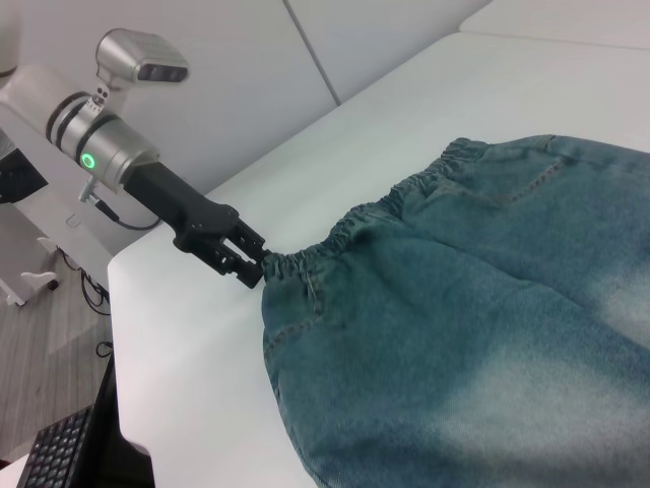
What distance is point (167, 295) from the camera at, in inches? 27.4 inches
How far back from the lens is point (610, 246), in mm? 412 millimetres
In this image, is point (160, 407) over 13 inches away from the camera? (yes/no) yes
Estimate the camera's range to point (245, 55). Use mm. 815 millimetres
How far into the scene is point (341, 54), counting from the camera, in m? 0.864 metres
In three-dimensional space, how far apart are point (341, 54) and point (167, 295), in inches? 16.4 inches
